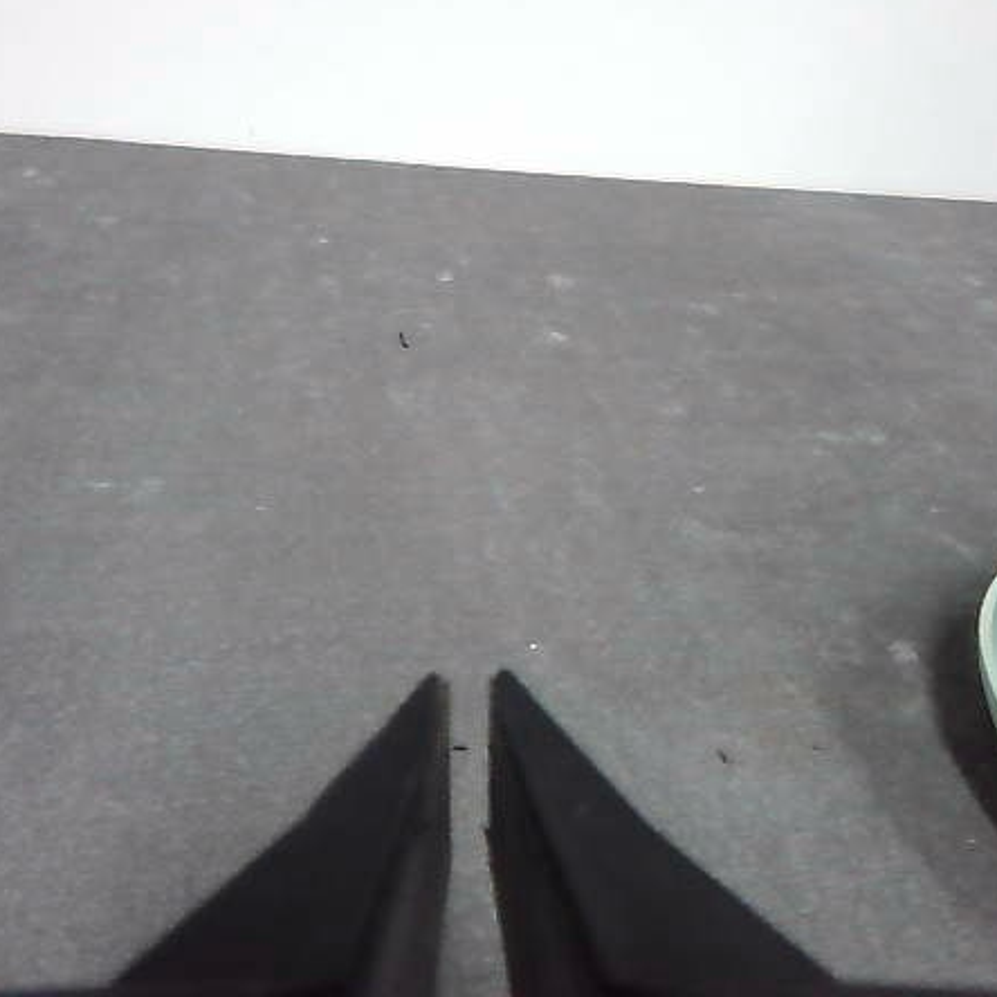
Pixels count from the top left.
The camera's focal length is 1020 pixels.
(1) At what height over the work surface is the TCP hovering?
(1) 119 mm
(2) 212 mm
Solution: (1) 119 mm
